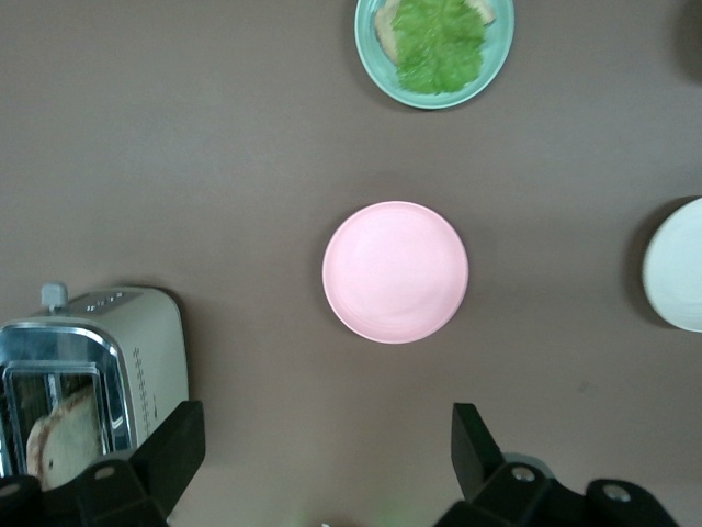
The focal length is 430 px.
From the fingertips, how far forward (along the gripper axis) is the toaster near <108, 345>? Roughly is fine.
About 0.28 m along the axis.
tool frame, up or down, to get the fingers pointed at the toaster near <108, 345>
It's down in the gripper's frame.
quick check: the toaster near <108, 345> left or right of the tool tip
It's left for the toaster near <108, 345>.
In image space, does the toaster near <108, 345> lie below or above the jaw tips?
In the photo, the toaster near <108, 345> is above the jaw tips.
